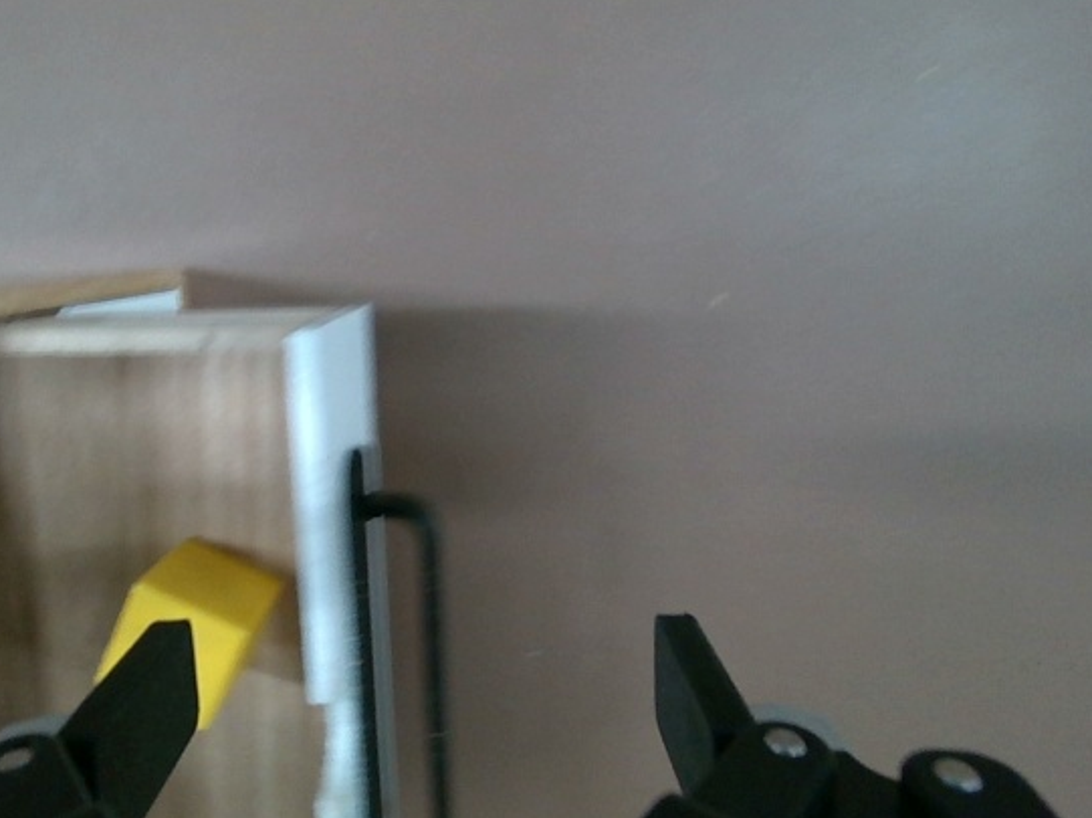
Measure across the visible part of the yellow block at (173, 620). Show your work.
Real span ≈ 5.7 cm
Endpoints: (127, 598), (246, 657)
Span in the image = √((246 − 127)² + (657 − 598)²) = 133 px
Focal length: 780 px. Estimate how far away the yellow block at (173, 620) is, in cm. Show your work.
Depth = focal length × real span / span in the image = 780 × 5.7 / 133 = 33.4 cm
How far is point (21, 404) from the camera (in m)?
0.362
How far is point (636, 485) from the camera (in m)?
0.456
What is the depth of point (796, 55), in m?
0.408
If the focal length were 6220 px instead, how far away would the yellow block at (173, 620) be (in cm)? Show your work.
Depth = focal length × real span / span in the image = 6220 × 5.7 / 133 = 266.6 cm
